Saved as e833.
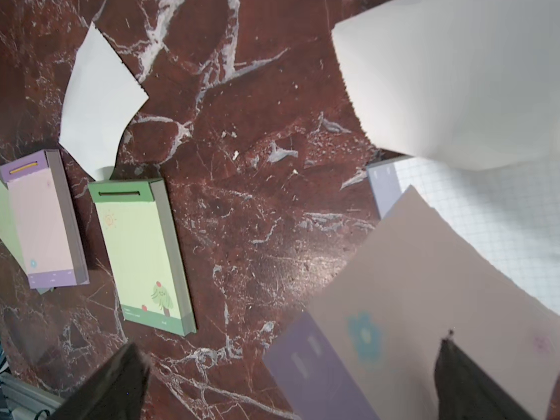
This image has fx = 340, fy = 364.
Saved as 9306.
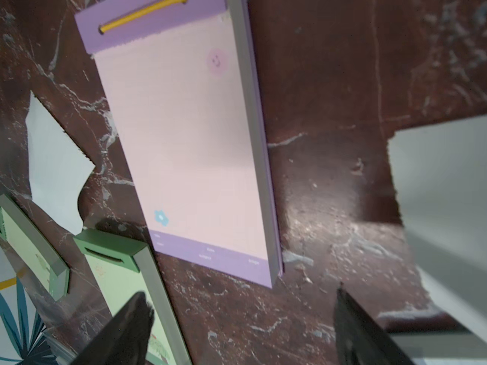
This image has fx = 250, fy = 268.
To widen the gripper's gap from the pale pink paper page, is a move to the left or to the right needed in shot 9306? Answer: right
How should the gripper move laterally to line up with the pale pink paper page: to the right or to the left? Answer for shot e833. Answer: left
